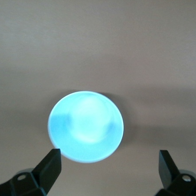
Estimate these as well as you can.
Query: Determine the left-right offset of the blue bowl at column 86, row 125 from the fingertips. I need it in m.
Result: 0.055 meters to the left
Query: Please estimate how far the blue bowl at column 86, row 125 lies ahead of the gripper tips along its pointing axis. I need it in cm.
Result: 14.4 centimeters
